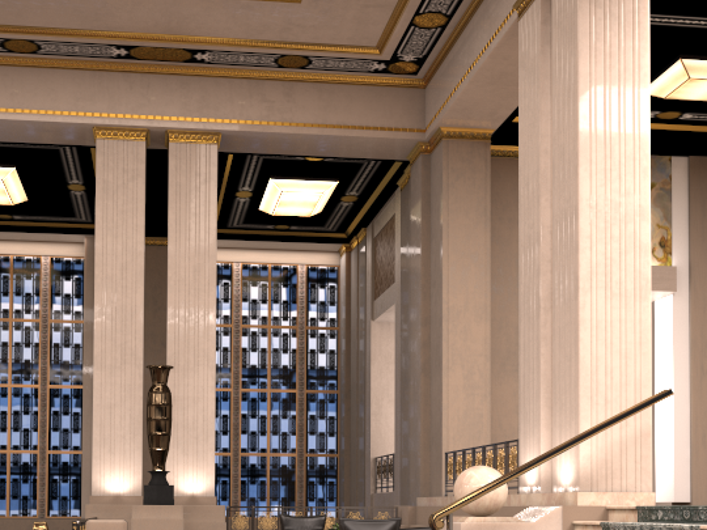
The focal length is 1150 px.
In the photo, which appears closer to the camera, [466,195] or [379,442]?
[466,195]

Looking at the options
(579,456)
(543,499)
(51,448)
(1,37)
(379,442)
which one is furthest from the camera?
(51,448)

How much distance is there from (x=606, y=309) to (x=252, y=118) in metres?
7.81

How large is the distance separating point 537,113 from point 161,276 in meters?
12.6

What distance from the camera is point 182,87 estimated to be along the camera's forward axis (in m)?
17.1

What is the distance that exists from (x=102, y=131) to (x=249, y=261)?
7.83 meters

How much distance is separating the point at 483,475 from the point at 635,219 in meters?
2.77

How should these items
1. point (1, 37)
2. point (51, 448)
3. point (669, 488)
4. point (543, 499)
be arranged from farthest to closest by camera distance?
point (51, 448) > point (669, 488) > point (1, 37) > point (543, 499)

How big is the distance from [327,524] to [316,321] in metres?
8.39

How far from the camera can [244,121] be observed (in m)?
17.1

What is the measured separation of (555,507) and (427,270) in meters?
7.28

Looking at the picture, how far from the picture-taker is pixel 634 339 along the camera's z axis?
35.4 ft

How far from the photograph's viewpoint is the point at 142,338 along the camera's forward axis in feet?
53.8

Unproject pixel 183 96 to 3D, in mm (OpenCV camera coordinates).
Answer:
(-2435, -2376, 17055)

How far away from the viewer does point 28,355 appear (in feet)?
76.2

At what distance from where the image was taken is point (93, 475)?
15.9m

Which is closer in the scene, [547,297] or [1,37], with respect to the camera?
[547,297]

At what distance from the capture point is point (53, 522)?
853 inches

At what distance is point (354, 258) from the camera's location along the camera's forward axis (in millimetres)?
23766

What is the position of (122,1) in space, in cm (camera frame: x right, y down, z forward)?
(-293, -328, 1524)

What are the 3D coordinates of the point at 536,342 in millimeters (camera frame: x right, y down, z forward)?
(1856, 790, 11861)

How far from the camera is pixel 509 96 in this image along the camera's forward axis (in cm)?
1583
